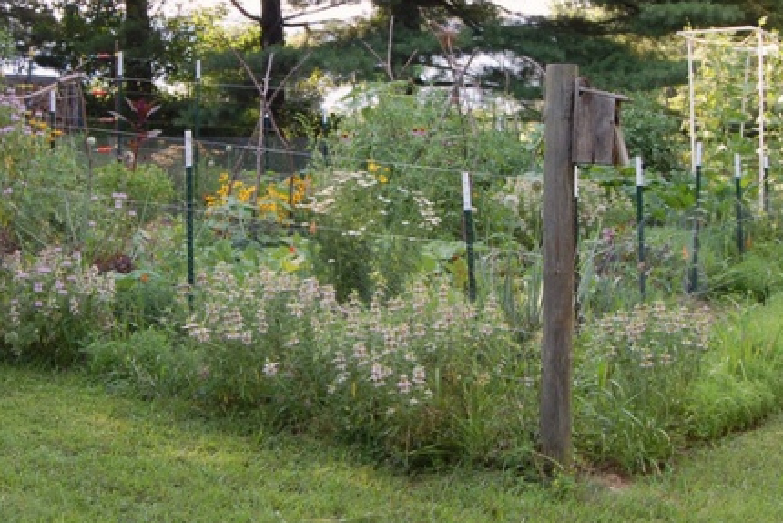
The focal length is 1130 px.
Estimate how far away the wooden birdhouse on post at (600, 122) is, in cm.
423.0
